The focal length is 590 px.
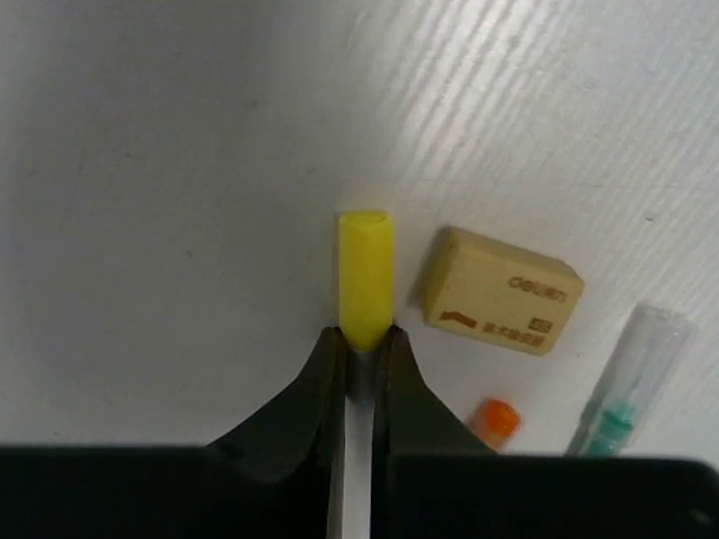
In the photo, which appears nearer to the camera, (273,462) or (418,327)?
(273,462)

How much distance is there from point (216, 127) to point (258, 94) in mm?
12

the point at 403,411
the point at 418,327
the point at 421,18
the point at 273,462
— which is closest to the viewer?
the point at 273,462

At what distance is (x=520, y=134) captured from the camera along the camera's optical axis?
0.429 feet

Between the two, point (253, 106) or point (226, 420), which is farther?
point (226, 420)

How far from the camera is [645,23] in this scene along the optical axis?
0.122 m

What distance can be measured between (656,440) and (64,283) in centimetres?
16.7

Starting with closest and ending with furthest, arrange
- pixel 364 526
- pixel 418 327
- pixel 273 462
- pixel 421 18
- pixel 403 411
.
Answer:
pixel 273 462
pixel 403 411
pixel 421 18
pixel 418 327
pixel 364 526

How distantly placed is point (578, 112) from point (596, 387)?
0.252 feet

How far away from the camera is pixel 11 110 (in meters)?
0.126

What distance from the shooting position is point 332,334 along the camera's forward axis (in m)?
0.138

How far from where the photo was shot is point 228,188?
13.4cm

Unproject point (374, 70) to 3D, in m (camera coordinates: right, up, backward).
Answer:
(0.003, 0.042, -0.124)

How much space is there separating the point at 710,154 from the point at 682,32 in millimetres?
30

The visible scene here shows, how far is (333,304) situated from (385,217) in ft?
0.089

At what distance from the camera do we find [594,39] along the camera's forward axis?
0.403ft

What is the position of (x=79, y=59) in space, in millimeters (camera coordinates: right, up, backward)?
(-56, 42, -122)

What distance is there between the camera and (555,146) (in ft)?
0.434

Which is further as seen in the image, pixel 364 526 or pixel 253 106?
pixel 364 526

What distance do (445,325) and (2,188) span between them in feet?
0.338

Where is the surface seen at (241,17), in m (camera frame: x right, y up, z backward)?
(-0.023, 0.050, -0.119)

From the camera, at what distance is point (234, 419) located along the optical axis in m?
0.160

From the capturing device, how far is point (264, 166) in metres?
0.132
